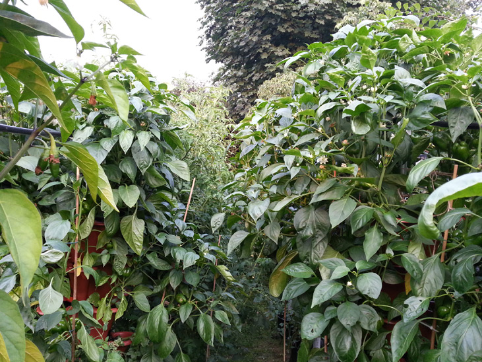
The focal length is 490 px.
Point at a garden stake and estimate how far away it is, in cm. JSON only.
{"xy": [442, 259], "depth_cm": 139.7}
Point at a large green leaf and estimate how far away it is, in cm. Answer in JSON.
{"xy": [83, 164], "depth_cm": 91.0}
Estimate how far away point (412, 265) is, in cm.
133.3
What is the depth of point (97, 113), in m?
1.82
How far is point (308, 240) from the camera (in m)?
1.61
